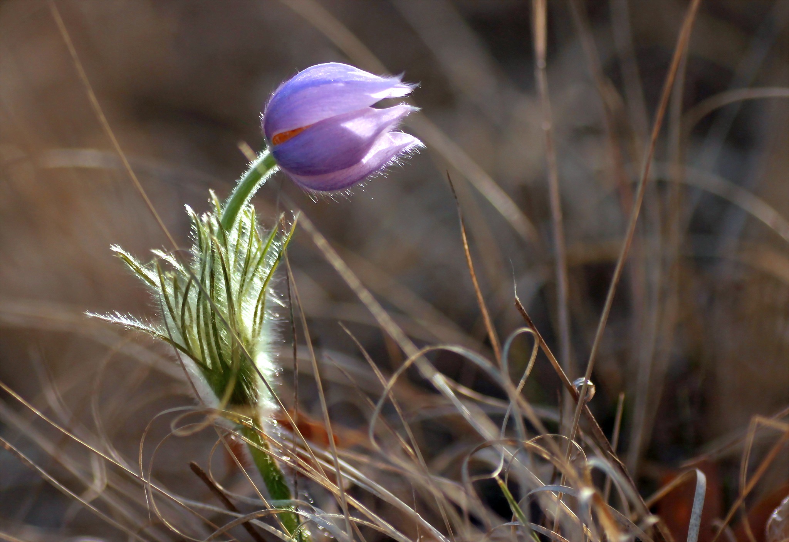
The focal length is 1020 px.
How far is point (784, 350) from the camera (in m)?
0.31
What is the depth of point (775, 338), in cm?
30.9
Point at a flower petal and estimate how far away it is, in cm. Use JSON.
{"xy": [326, 95], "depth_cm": 21.1}
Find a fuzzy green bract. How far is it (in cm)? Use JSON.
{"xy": [218, 306], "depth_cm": 22.3}
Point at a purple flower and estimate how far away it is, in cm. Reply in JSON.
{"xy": [335, 125], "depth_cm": 21.2}
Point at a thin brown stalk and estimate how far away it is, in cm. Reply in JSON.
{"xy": [586, 411], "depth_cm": 21.5}
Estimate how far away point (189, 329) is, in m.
0.22
